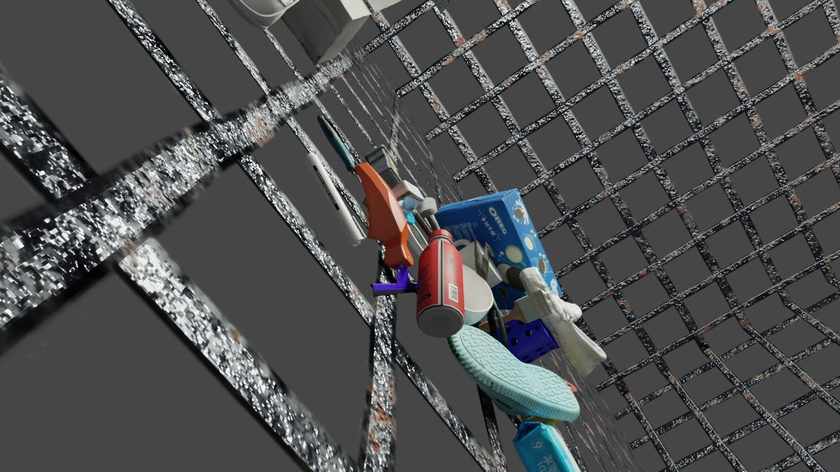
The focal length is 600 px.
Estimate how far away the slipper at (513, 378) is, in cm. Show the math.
Edge pixels: (447, 340), (578, 417)
Actual span across the line of sight ≈ 22.1 cm
Apparent span = √((578 - 447)² + (417 - 340)²) = 152 px
Distance = focal length · actual span / apparent span = 600 · 22.1 / 152 = 87.2 cm
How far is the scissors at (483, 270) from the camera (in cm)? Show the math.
Edge pixels: (477, 240), (500, 342)
Actual span across the line of sight ≈ 16.4 cm
Apparent span = √((500 - 477)² + (342 - 240)²) = 105 px
Distance = focal length · actual span / apparent span = 600 · 16.4 / 105 = 93.7 cm
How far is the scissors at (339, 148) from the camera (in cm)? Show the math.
Edge pixels: (318, 115), (356, 173)
Actual span across the line of sight ≈ 11.0 cm
Apparent span = √((356 - 318)² + (173 - 115)²) = 69 px
Distance = focal length · actual span / apparent span = 600 · 11.0 / 69 = 95.7 cm
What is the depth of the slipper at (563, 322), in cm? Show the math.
Edge pixels: (524, 268), (597, 365)
Actual span across the line of sight ≈ 21.9 cm
Apparent span = √((597 - 524)² + (365 - 268)²) = 121 px
Distance = focal length · actual span / apparent span = 600 · 21.9 / 121 = 108.6 cm
